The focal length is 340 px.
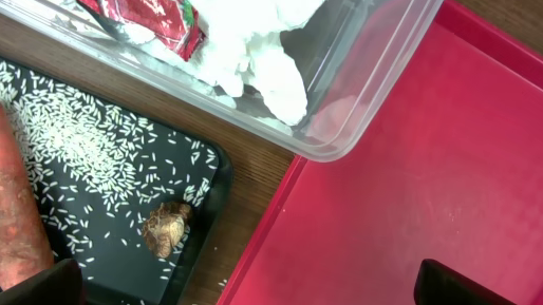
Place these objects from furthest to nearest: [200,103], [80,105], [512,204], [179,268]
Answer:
[512,204]
[179,268]
[80,105]
[200,103]

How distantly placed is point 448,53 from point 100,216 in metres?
0.311

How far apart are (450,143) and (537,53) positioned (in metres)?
0.103

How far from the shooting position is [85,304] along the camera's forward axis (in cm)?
27.9

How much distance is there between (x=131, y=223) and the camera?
0.898 feet

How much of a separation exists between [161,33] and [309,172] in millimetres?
155

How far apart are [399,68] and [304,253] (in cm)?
18.4

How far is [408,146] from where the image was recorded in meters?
0.295

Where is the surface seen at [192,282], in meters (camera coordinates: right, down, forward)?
(-0.069, 0.113, 0.294)

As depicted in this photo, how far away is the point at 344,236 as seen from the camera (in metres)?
0.303

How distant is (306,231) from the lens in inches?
11.68

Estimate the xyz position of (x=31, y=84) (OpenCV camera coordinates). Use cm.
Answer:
(-17.9, -5.0, 24.4)

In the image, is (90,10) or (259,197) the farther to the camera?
(259,197)

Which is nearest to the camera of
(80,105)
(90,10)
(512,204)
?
(90,10)

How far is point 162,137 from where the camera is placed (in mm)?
265

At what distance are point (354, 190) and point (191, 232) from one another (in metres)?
0.141

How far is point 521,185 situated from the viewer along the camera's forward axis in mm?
318

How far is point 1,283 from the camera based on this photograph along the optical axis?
0.767 ft

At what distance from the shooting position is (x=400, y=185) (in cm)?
30.1

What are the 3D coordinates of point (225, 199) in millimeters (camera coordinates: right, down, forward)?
(-36, 37, 264)

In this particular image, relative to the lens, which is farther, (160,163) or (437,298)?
(160,163)

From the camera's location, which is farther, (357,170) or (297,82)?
(357,170)

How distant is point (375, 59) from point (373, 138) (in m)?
0.108
